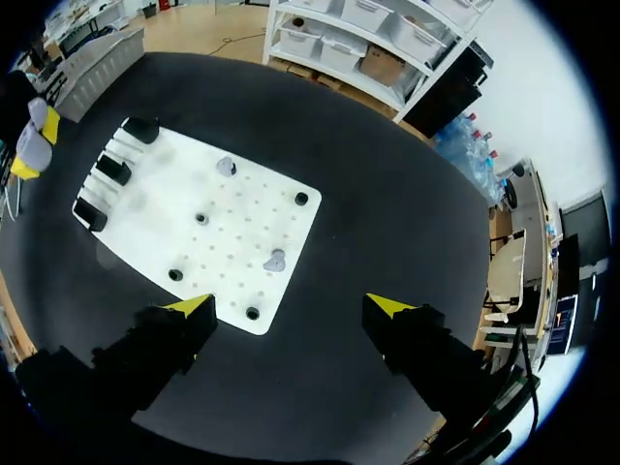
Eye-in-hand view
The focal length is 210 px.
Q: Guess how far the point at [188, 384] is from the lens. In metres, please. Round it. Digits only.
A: 0.15
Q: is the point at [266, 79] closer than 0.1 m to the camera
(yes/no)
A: No.
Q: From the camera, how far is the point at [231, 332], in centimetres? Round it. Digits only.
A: 17
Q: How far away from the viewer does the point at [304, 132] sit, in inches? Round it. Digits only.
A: 9
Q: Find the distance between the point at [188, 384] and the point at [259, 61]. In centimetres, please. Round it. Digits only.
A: 189
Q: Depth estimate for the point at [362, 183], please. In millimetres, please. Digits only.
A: 240
